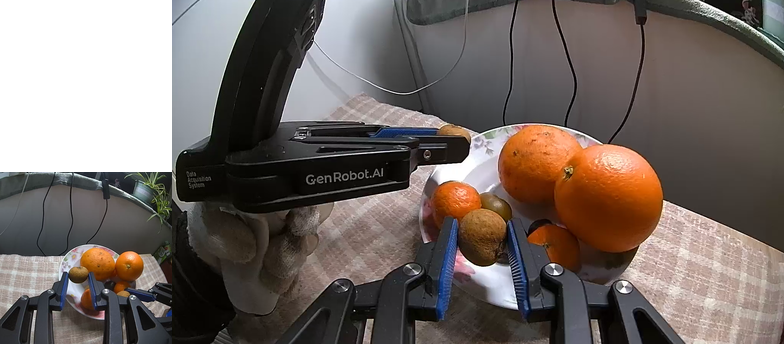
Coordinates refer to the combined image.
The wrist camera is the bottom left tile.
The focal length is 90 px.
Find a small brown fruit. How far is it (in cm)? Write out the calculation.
Pixel: (78, 274)
Edge pixels: (68, 274), (88, 274)
Size in pixels = 88 − 68 = 20 px
True size ≈ 2.6 cm
Depth = focal length × true size ÷ size in pixels = 90 × 2.6 ÷ 20 = 11.7 cm
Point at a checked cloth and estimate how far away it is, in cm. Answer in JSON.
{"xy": [7, 273], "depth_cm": 14.9}
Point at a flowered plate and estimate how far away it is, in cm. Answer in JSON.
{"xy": [65, 259], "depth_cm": 18.2}
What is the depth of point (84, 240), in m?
0.376
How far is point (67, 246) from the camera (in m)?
0.386
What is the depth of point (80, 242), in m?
0.379
